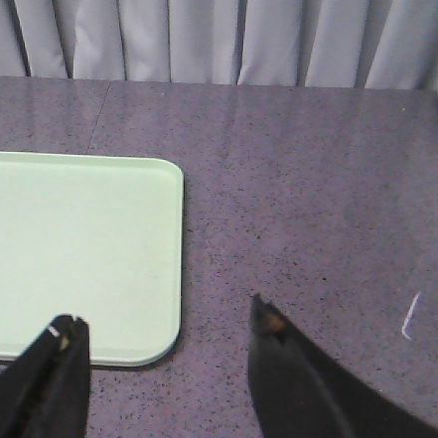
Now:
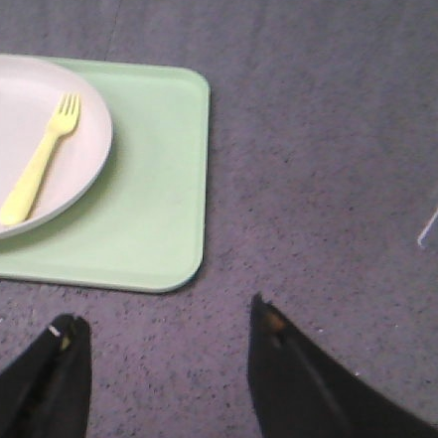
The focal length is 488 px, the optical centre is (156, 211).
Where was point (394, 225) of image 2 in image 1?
[369, 294]
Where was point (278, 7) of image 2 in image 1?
[244, 108]
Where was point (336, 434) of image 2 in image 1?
on the gripper
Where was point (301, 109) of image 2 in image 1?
[270, 192]
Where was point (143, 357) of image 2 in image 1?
[119, 435]
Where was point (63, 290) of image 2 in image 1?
hidden
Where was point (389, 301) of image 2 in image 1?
[371, 368]
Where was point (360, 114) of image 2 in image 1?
[325, 195]
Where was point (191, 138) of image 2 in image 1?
[166, 219]
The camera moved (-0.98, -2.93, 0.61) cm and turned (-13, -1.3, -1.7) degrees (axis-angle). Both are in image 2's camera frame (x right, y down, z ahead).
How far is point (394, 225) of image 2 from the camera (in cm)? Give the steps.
In image 1: (369, 294)
Lens distortion: small
With the camera's turn undone = (369, 294) rotated by (13, 1.3, 1.7) degrees = (378, 189)
Disparity in y = 189 - 225 = -36 px
Pixels from centre = 189 - 211 = -22 px
Depth = (focal length * move down - pixels from centre * move ahead) / disparity = (488 * (-2.93) - (-22) * 0.61) / (-36) = (-1429.84 - (-13.42)) / (-36) = -1416.42 / (-36) = 39.3 cm
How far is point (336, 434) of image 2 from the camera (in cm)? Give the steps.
In image 1: it moves with the camera, so can't triangulate
Depth by eye ~ 6.6 cm
